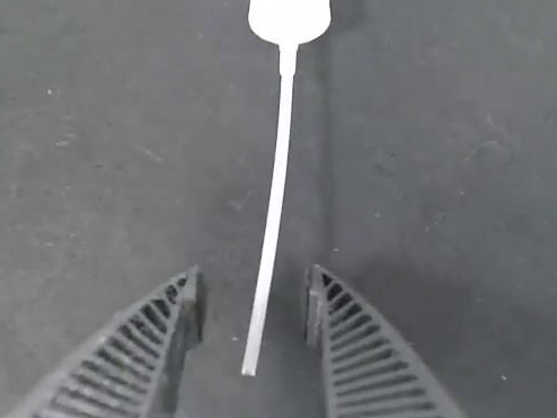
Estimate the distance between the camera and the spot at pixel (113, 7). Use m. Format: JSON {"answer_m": 0.163}
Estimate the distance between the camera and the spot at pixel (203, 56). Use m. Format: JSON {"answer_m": 0.158}
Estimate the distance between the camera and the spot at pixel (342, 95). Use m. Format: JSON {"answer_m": 0.153}
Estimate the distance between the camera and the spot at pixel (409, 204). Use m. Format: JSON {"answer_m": 0.145}
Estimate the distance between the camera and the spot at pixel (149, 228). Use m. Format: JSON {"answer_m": 0.148}
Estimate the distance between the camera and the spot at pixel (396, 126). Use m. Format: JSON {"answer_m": 0.150}
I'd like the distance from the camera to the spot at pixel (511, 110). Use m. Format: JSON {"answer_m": 0.149}
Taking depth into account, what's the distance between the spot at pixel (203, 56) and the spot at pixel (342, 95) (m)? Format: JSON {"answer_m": 0.044}
